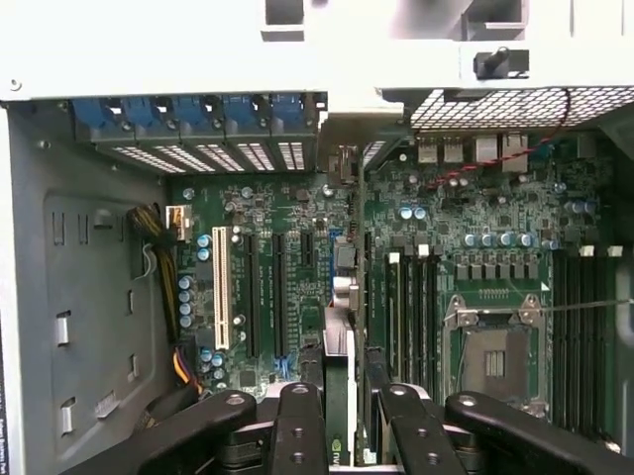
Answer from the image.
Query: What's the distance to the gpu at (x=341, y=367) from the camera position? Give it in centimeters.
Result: 13.5
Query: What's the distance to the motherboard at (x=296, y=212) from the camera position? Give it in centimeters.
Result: 28.3
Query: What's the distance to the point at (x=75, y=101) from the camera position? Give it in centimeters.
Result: 15.6
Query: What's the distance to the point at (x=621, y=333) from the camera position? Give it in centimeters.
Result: 28.5
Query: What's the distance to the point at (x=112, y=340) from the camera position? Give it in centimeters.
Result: 20.6
